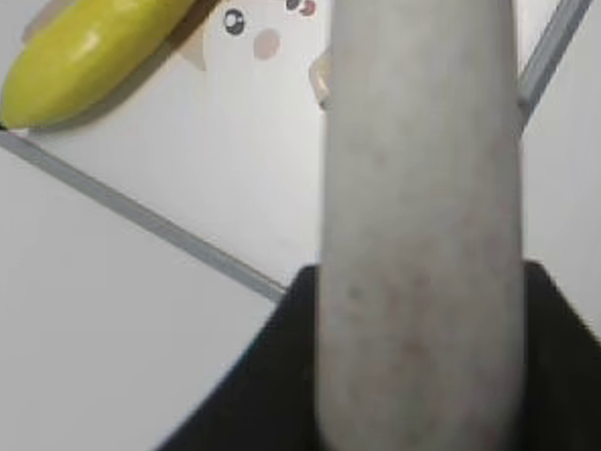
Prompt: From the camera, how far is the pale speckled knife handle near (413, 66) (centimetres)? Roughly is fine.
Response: 8cm.

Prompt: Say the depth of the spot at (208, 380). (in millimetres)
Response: 436mm.

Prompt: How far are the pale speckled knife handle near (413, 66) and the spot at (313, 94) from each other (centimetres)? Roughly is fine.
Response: 33cm.

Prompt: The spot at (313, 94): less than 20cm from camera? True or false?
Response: False.

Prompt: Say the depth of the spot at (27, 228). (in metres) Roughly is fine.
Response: 0.46m.

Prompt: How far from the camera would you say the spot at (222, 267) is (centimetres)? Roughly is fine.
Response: 43cm.

